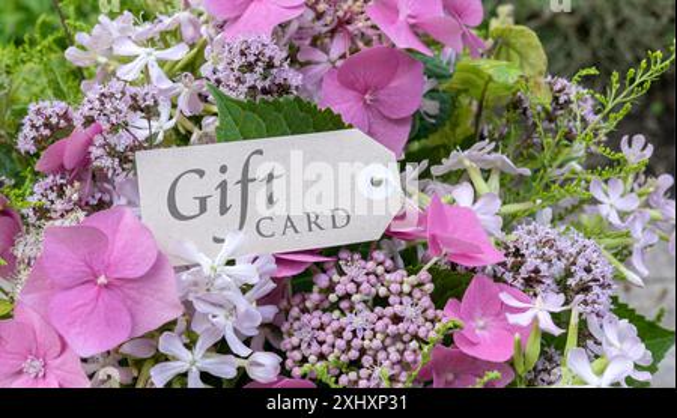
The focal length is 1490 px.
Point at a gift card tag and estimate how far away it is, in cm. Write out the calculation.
Pixel: (270, 193)
Edges: (143, 199), (399, 187)
Apparent size = sqrt((399 - 143)**2 + (199 - 187)**2) = 256 px
True size ~ 8.3 cm
Depth = focal length * true size / apparent size = 1490 * 8.3 / 256 = 48.3 cm
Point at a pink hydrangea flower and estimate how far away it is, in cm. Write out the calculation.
Pixel: (103, 281)
Edges: (26, 284), (175, 283)
Apparent size = sqrt((175 - 26)**2 + (284 - 283)**2) = 149 px
True size ~ 4.6 cm
Depth = focal length * true size / apparent size = 1490 * 4.6 / 149 = 46.0 cm
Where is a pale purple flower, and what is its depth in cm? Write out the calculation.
Pixel: (558, 266)
Edges: (504, 245), (614, 289)
Apparent size = sqrt((614 - 504)**2 + (289 - 245)**2) = 118 px
True size ~ 3.9 cm
Depth = focal length * true size / apparent size = 1490 * 3.9 / 118 = 49.2 cm
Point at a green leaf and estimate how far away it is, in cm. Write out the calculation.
Pixel: (270, 118)
Edges: (218, 116), (342, 121)
Apparent size = sqrt((342 - 218)**2 + (121 - 116)**2) = 124 px
True size ~ 4.1 cm
Depth = focal length * true size / apparent size = 1490 * 4.1 / 124 = 49.3 cm
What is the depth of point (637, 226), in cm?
54.8
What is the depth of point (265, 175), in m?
0.486
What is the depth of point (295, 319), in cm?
48.1
